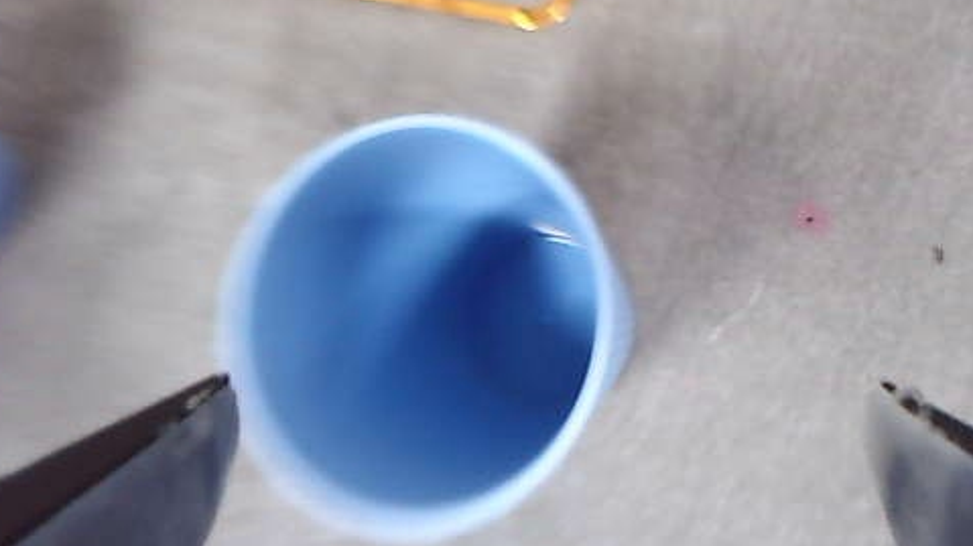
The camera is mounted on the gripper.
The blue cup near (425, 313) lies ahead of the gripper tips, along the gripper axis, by 138 mm.
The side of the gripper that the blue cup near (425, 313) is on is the left.
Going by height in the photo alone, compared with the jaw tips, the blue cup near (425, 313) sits higher.
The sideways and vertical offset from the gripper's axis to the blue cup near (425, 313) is 43 mm to the left and 50 mm down.
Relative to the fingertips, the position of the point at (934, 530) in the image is lower.
